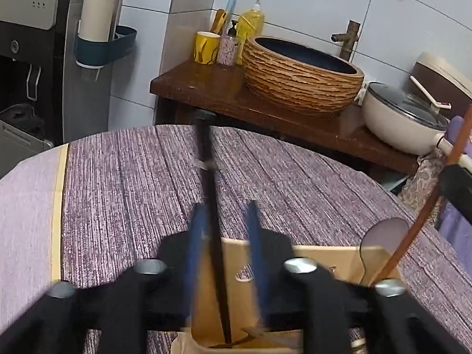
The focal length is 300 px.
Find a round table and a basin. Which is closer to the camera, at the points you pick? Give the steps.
Round table: pixel (137, 197), depth ≈ 38.7 cm
Basin: pixel (301, 76), depth ≈ 72.0 cm
Compare the depths: 38.7 < 72.0
Closer: round table
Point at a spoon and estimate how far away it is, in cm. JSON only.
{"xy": [380, 238], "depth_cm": 16.6}
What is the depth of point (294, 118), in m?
0.756
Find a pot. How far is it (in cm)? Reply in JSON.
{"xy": [402, 119], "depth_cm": 67.0}
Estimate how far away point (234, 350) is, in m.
0.105
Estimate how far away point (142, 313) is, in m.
0.061
